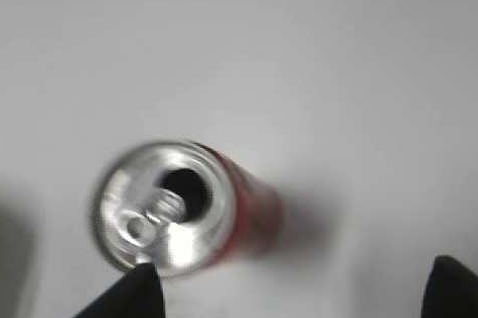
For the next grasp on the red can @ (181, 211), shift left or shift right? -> Left.
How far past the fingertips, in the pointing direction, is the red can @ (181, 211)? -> 8.4 cm.
